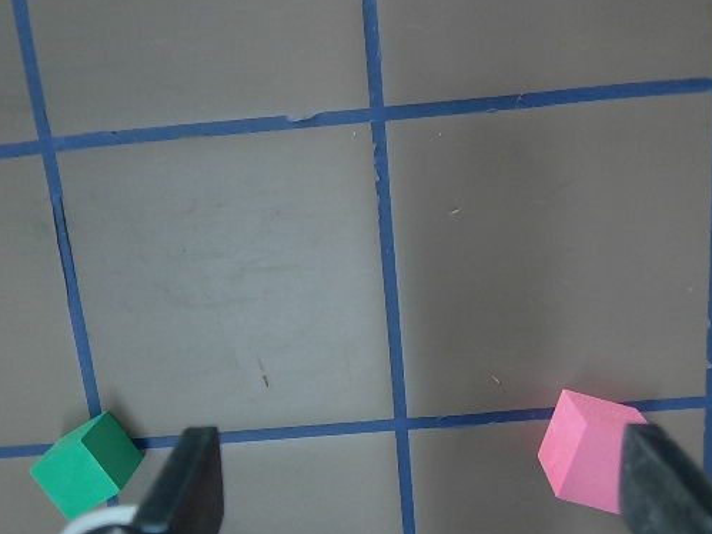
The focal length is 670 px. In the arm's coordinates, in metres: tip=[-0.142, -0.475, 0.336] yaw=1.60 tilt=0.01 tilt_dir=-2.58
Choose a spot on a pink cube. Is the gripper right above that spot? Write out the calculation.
Pink cube: pixel (581, 446)
Spot straight below the gripper: (399, 236)
Gap right in the picture ≈ 0.121 m
Gap up in the picture ≈ -0.136 m
Picture right, in the arm's axes = (cos(yaw), sin(yaw)) = (cos(1.60), sin(1.60)) = (-0.029, 1.000)
Picture up, in the arm's axes = (-sin(yaw), cos(yaw)) = (-1.000, -0.029)
Move = gap right × picture right + gap up × picture up = 0.121 × (-0.029, 1.000) + (-0.136) × (-1.000, -0.029) = (0.132, 0.125) m
Goal = tip + move = (-0.142, -0.475) + (0.132, 0.125) = (-0.010, -0.350) m
Length of the move = √(0.132² + 0.125²) = 0.182 m
Lined up (within 0.02 m)? 0.182 ≥ 0.02, so no
